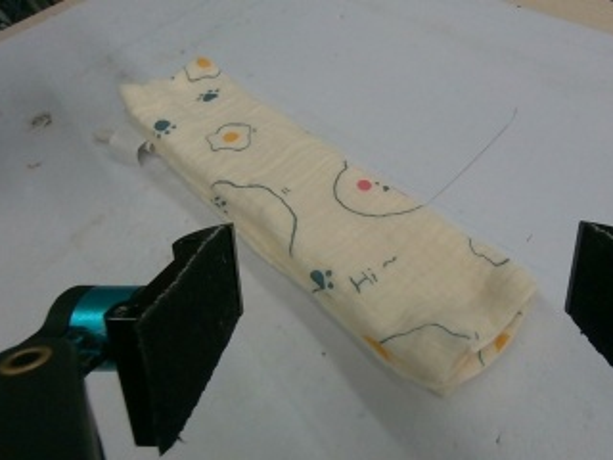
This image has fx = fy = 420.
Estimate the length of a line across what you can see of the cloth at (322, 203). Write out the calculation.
Actual size: about 6.9 cm
Endpoints: (280, 268), (349, 163)
Size in the image = sqrt((349 - 280)^2 + (268 - 163)^2) = 126 px
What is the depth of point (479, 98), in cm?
28.2
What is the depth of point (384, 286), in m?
0.185
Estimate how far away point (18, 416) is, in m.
0.048
